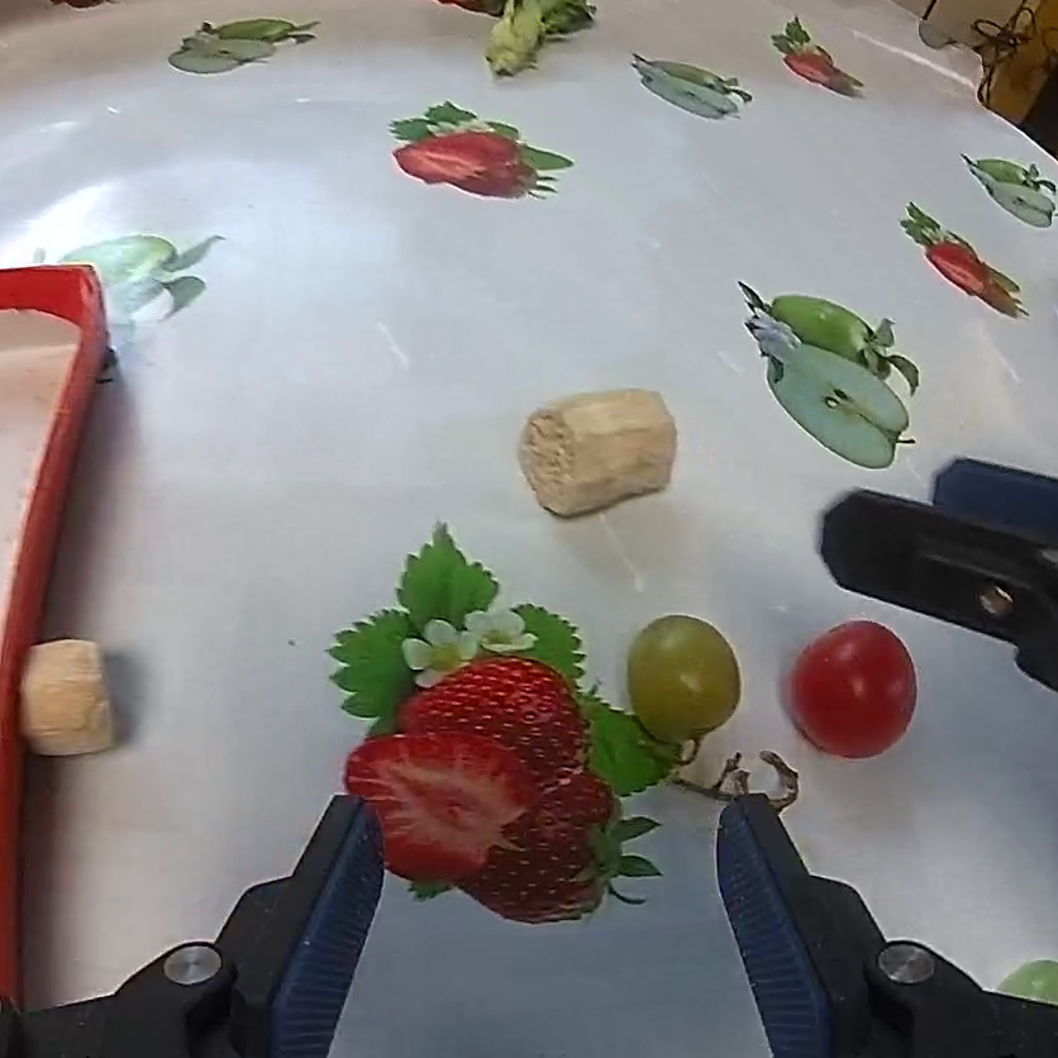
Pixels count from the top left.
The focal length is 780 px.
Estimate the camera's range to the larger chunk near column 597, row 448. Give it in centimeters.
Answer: 18.8
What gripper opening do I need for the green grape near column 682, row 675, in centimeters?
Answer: 2.8
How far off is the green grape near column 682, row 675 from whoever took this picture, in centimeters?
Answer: 16.6
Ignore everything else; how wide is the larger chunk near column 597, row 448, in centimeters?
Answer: 2.9
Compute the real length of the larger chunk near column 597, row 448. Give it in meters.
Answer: 0.042
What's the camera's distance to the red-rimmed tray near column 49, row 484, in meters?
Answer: 0.148
